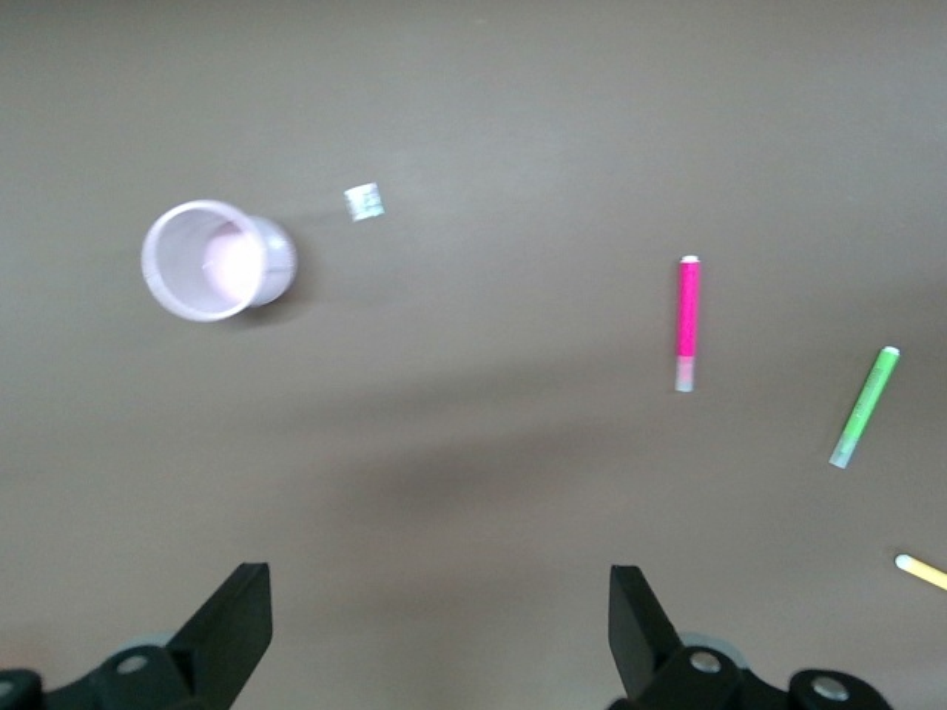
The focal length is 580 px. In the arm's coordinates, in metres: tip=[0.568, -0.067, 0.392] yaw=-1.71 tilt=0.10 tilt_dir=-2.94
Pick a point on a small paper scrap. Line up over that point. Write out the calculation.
Small paper scrap: at (361, 201)
Spot straight below the gripper: (453, 351)
Gap right in the image ≈ -0.080 m
Gap up in the image ≈ 0.140 m
Image right, in the arm's axes = (cos(yaw), sin(yaw)) = (cos(-1.71), sin(-1.71)) = (-0.139, -0.990)
Image up, in the arm's axes = (-sin(yaw), cos(yaw)) = (0.990, -0.139)
Move = gap right × image right + gap up × image up = -0.080 × (-0.139, -0.990) + 0.140 × (0.990, -0.139) = (0.150, 0.060) m
New position = tip + move = (0.568, -0.067) + (0.150, 0.060) = (0.718, -0.007) m
Length of the move = √(0.150² + 0.060²) = 0.162 m
Already lined up (within 0.02 m)? 0.162 ≥ 0.02, so no
